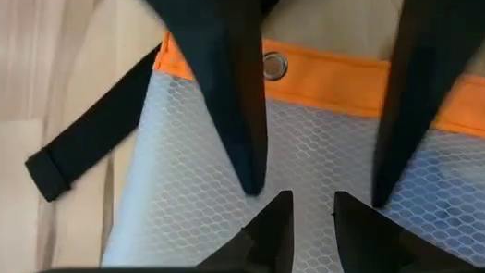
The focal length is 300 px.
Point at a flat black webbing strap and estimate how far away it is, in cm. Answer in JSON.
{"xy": [80, 141], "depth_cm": 15.9}
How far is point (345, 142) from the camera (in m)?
0.140
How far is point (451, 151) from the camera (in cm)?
13.1
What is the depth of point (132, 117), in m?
0.156
